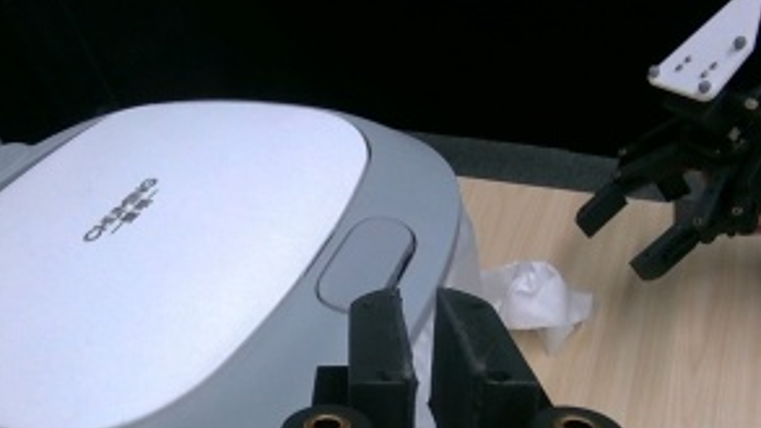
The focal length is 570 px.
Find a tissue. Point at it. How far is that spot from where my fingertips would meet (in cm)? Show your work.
Where the fingertips would meet: pixel (414, 336), depth ≈ 11.4 cm
Tissue: pixel (538, 304), depth ≈ 42.9 cm
Forward = object depth − fingertip depth = 42.9 − 11.4 = 31.5 cm
Right of the fingertips ≈ 12.2 cm
Down from the fingertips ≈ -0.3 cm
Total distance = √(forward² + right² + down²) = √(31.5² + 12.2² + (-0.3)²) = 33.8 cm
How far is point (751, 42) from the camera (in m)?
0.324
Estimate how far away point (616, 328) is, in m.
0.448
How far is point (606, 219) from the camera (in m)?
0.428
